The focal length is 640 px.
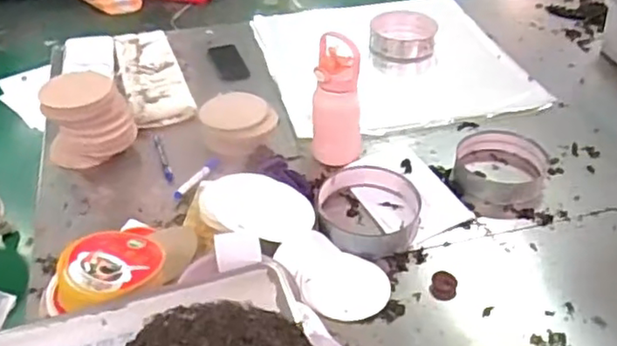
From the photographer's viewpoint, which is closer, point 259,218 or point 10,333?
point 10,333

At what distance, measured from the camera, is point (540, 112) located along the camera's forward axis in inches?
58.04

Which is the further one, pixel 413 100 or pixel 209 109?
pixel 413 100

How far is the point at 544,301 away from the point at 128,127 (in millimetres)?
835

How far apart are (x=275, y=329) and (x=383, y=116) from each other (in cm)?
111.9

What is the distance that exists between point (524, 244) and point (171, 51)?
3.220 feet

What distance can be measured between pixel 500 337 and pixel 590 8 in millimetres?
1262

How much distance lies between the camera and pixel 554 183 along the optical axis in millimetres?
1243

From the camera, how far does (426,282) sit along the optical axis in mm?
1048

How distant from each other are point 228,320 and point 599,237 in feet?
2.621

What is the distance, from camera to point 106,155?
4.169 ft

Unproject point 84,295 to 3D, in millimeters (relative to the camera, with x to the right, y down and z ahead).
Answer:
(-301, 164, 857)

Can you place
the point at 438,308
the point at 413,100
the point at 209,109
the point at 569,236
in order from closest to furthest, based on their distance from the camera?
1. the point at 438,308
2. the point at 569,236
3. the point at 209,109
4. the point at 413,100

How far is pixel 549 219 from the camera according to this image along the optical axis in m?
1.173

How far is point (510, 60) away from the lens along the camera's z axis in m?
1.614

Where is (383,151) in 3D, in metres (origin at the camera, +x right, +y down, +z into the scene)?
(0.155, -0.045, 1.315)

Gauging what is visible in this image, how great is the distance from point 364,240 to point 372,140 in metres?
0.306

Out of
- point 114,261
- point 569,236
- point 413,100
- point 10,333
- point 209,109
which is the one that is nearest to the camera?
point 10,333

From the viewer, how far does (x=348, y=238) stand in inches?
43.65

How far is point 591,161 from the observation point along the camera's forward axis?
4.275ft

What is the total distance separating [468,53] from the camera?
64.33 inches

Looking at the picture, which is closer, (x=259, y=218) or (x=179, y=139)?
(x=259, y=218)

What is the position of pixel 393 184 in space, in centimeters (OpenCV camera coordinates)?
(16.0, 2.1, 120.1)
